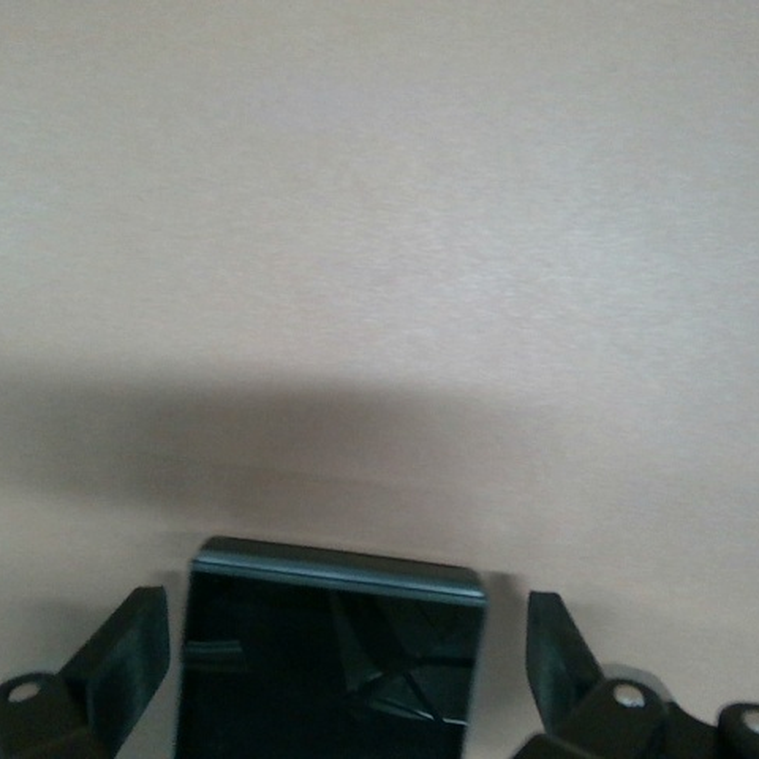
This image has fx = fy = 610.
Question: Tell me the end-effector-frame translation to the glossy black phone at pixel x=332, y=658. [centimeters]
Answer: 0.4 cm left, 0.6 cm down and 1.6 cm back

